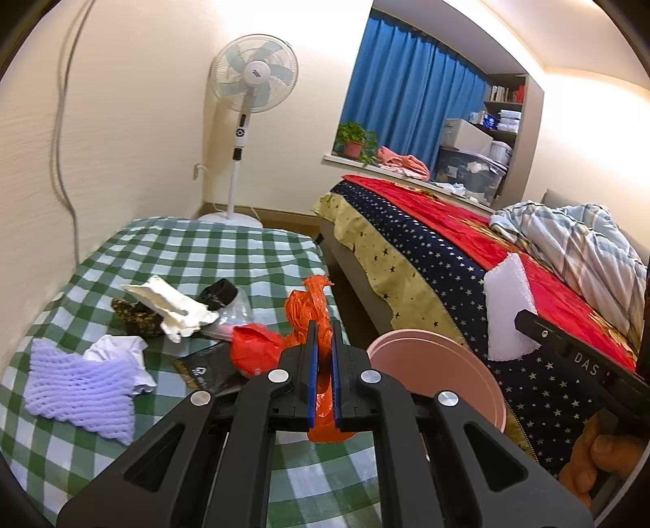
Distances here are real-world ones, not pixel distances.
The spot at pixel (159, 208) lies at a distance from the spot at pixel (167, 349) of about 0.681 metres.
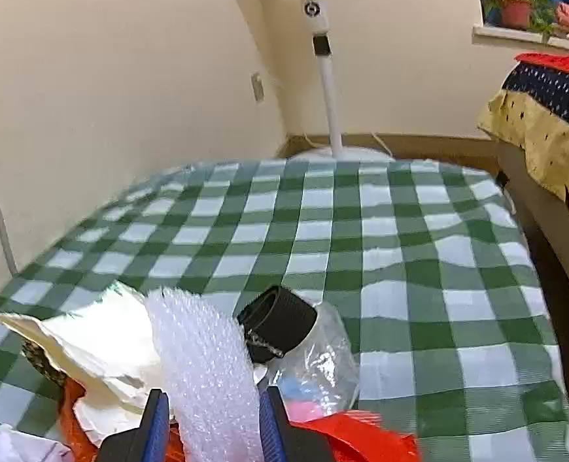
The spot at pixel (358, 31) lies at a distance from the spot at pixel (197, 371) of about 1.410 metres.
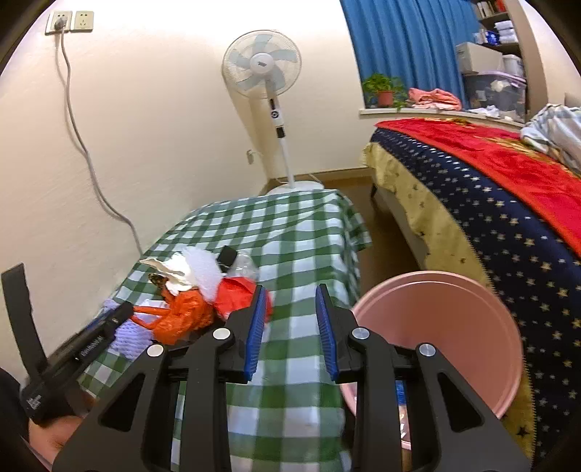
The spot at pixel (201, 264) lies at a distance from the spot at pixel (335, 100) of about 1.461 metres.
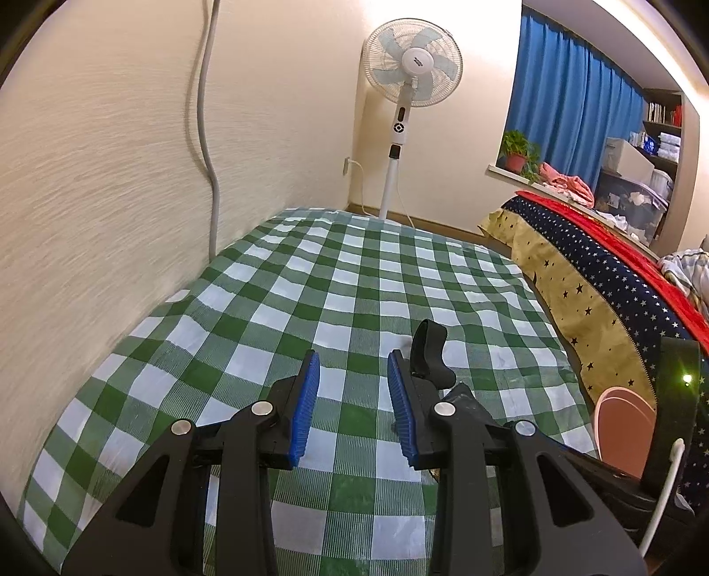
The spot at pixel (434, 125) lies at a distance from the spot at pixel (395, 61) of about 0.476 metres.
